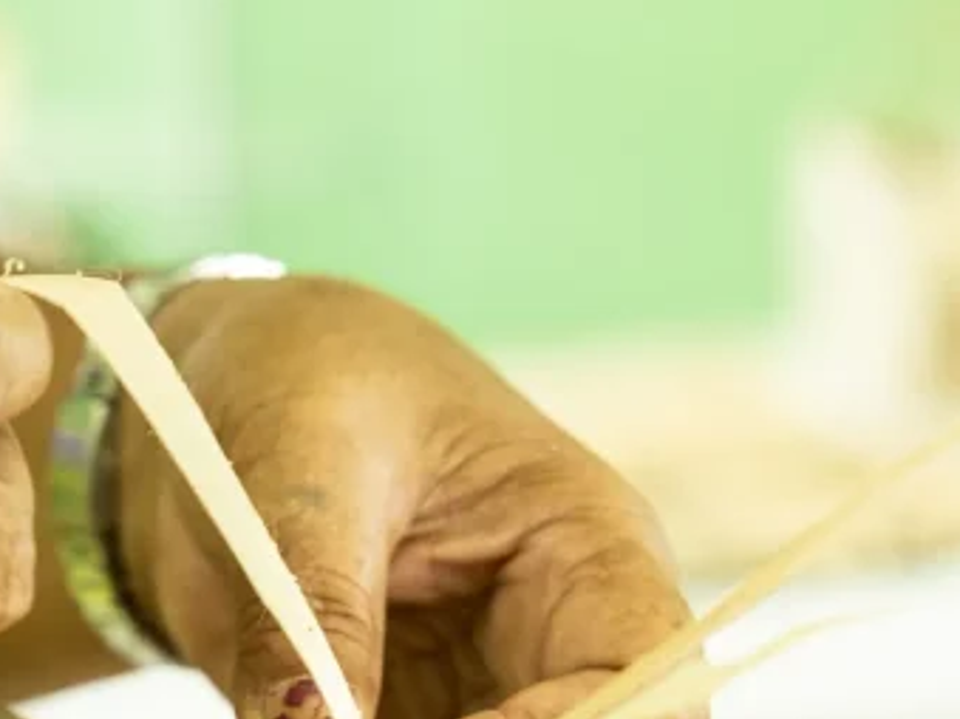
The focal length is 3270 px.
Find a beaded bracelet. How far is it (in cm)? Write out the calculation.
Position in the image: (103, 476)
Endpoints: (83, 618), (154, 278)
Apparent size = sqrt((154 - 83)^2 + (618 - 278)^2) = 347 px
True size ≈ 5.8 cm
Distance = focal length * true size / apparent size = 3270 * 5.8 / 347 = 54.7 cm
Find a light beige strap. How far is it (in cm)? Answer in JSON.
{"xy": [202, 476], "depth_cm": 42.1}
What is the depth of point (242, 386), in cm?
49.7
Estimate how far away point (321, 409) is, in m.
0.49
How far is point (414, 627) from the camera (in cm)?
53.3
